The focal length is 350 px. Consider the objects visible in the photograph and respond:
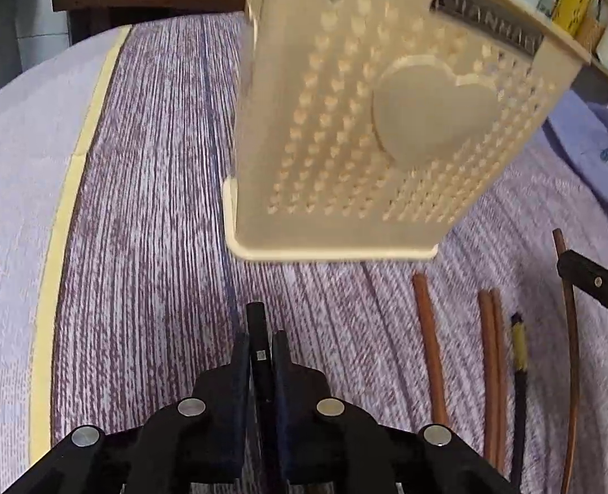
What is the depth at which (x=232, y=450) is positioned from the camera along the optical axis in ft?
0.199

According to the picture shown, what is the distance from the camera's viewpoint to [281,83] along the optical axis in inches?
3.86

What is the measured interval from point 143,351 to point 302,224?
9.2cm

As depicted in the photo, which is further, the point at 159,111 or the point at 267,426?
the point at 159,111

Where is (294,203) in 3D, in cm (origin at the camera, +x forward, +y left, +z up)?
(15.0, 0.4, 1.9)

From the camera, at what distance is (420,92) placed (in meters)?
0.106

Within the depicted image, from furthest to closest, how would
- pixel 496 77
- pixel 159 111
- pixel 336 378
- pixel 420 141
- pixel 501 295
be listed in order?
pixel 159 111 → pixel 501 295 → pixel 336 378 → pixel 420 141 → pixel 496 77

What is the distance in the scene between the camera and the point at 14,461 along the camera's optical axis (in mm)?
83

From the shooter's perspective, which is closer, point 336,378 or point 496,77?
point 496,77

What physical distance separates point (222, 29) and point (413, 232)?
1.091 feet

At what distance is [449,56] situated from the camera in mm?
95

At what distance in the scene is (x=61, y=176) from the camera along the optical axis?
17.2 cm

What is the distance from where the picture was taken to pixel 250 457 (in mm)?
119

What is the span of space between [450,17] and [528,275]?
0.217 metres

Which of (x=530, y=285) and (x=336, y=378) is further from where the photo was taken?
(x=530, y=285)

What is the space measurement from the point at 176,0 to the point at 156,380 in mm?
660

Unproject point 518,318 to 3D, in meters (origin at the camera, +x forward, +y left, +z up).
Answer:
(0.197, -0.146, -0.046)

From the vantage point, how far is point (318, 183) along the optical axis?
0.142 metres

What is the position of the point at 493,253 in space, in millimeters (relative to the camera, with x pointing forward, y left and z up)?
(232, -143, -4)

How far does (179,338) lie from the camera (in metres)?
0.141

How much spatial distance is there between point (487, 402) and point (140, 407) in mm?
175

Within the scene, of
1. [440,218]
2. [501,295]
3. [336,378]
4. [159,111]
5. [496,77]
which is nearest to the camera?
[496,77]

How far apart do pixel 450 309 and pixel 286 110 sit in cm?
15.0
